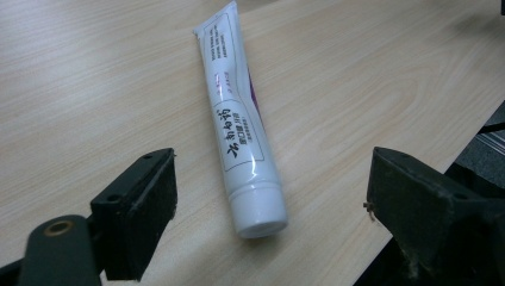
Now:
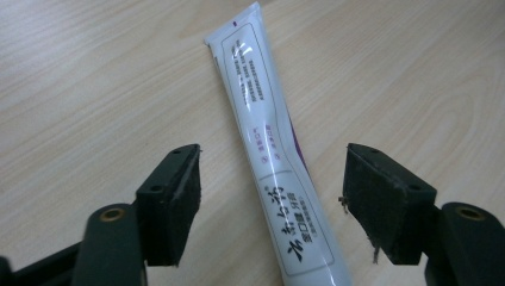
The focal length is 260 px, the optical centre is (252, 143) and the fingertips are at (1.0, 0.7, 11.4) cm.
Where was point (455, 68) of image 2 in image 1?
[405, 60]
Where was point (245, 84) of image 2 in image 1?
[215, 48]
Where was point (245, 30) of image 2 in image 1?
[222, 17]
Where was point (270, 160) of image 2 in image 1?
[223, 92]
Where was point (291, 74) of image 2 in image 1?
[261, 56]
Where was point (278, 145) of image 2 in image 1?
[233, 87]
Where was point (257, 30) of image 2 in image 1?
[231, 18]
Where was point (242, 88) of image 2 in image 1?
[212, 51]
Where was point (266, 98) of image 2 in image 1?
[228, 57]
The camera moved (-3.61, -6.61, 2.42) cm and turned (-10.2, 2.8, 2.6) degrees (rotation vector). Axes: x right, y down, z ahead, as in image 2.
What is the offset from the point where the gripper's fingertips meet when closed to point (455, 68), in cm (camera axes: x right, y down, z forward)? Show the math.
Same point in image 1: (405, 60)
Lens distortion: small
With the camera's turn undone = (405, 60) rotated by (10.2, -2.8, -2.6) degrees = (394, 1)
Disparity in y = 1 − 68 = -67 px
Pixels from centre = 1 − 143 = -142 px
Depth = (focal length × move down − pixels from centre × move ahead) ÷ disparity = (260 × (-6.61) − (-142) × 2.42) ÷ (-67) = (-1718.6 − (-343.64)) ÷ (-67) = -1374.96 ÷ (-67) = 20.5 cm
Right of the camera ≈ 16.2 cm
Down from the camera ≈ -6.0 cm
From the fingertips = (right, down, depth) − fingertips = (16.2, -6.0, 20.5) − (1.0, 0.7, 11.4) = (15.2, -6.7, 9.1) cm
Between the fingers? no
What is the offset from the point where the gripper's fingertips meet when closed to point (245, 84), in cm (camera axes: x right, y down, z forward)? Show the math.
Same point in image 1: (215, 48)
Lens distortion: small
With the camera's turn undone = (215, 48) rotated by (10.2, -2.8, -2.6) degrees = (192, -8)
Disparity in y = -8 − 84 = -92 px
Pixels from centre = -8 − 143 = -151 px
Depth = (focal length × move down − pixels from centre × move ahead) ÷ disparity = (260 × (-6.61) − (-151) × 2.42) ÷ (-92) = (-1718.6 − (-365.42)) ÷ (-92) = -1353.18 ÷ (-92) = 14.7 cm
Right of the camera = (x − centre x) × depth ÷ focal length = (245 − 252) × 14.7 ÷ 260 = -0.4 cm
Down from the camera = (y − centre y) × depth ÷ focal length = (84 − 143) × 14.7 ÷ 260 = -3.3 cm
From the fingertips = (right, down, depth) − fingertips = (-0.4, -3.3, 14.7) − (1.0, 0.7, 11.4) = (-1.4, -4.0, 3.3) cm
Between the fingers? no
